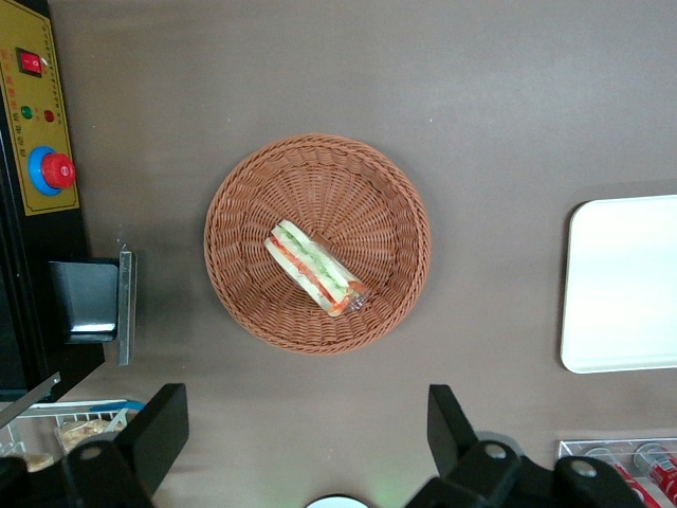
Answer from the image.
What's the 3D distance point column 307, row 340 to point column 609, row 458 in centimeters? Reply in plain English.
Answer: The Euclidean distance from point column 307, row 340 to point column 609, row 458 measures 54 cm.
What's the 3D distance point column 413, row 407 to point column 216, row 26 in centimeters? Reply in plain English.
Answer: The Euclidean distance from point column 413, row 407 to point column 216, row 26 measures 61 cm.
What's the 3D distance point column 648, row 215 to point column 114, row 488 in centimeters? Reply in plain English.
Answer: The Euclidean distance from point column 648, row 215 to point column 114, row 488 measures 68 cm.
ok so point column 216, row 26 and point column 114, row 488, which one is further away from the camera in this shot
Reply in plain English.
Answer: In terms of distance to the camera, between point column 216, row 26 and point column 114, row 488 the larger belongs to point column 216, row 26.
